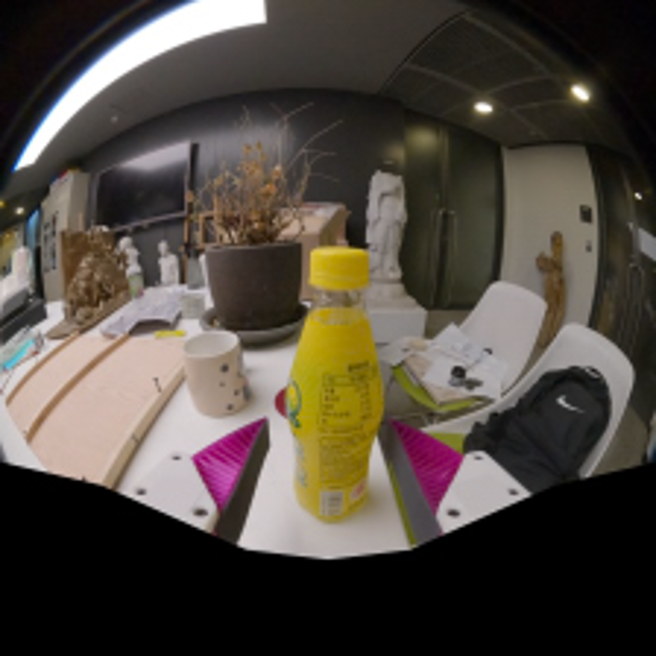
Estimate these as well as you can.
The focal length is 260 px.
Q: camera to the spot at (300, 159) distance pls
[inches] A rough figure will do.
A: 89 inches
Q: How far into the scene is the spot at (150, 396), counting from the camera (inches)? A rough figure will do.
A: 13 inches
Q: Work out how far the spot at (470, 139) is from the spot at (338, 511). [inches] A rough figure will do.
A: 160 inches
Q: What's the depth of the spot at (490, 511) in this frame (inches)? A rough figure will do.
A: 2 inches
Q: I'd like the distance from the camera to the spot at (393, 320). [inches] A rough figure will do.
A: 86 inches
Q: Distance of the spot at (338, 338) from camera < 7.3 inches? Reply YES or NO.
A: YES
